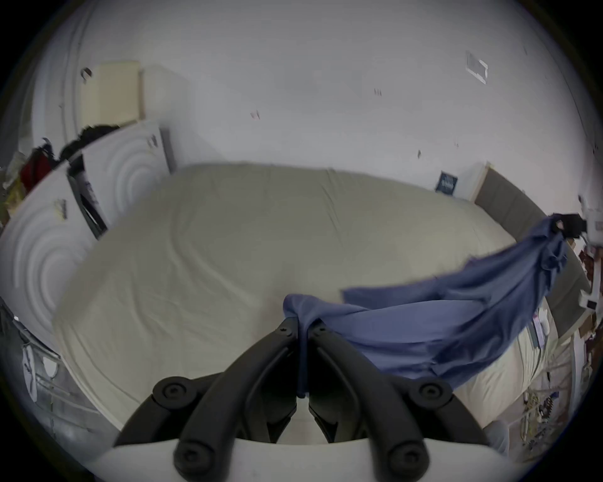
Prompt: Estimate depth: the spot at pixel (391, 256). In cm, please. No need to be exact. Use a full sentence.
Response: From the viewpoint of this photo, the spot at pixel (391, 256) is 48 cm away.

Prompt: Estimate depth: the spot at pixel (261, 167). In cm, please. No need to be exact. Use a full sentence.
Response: From the viewpoint of this photo, the spot at pixel (261, 167) is 100 cm away.

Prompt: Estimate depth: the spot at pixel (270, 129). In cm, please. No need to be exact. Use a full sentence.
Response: From the viewpoint of this photo, the spot at pixel (270, 129) is 86 cm away.

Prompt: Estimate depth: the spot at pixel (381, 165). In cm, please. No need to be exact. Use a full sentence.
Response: From the viewpoint of this photo, the spot at pixel (381, 165) is 93 cm away.

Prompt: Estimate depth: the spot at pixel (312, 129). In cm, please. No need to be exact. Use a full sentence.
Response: From the viewpoint of this photo, the spot at pixel (312, 129) is 85 cm away.

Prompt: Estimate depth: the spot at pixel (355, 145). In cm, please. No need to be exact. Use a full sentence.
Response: From the viewpoint of this photo, the spot at pixel (355, 145) is 88 cm away.

